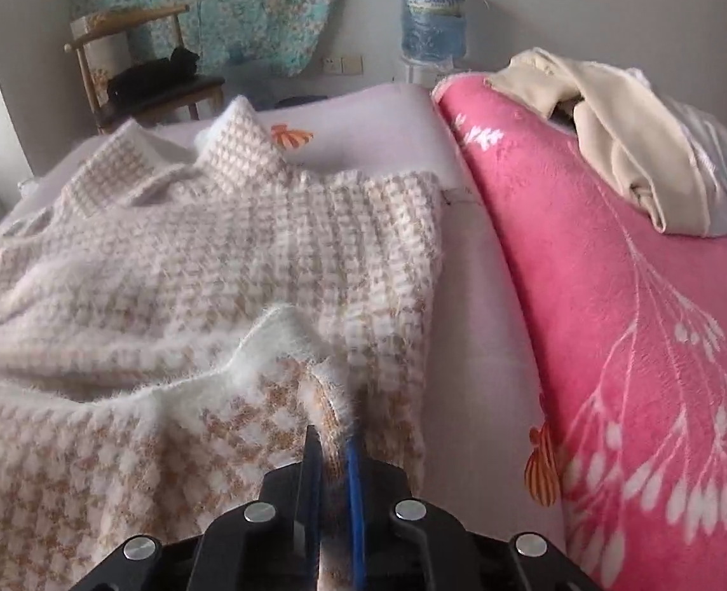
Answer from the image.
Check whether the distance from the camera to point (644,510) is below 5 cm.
no
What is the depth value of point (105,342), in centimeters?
16.5 cm
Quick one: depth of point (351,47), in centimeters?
144.6 cm
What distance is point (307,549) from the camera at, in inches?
2.6 in
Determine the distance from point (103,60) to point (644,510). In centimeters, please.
183.2 cm
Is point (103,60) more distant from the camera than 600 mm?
yes
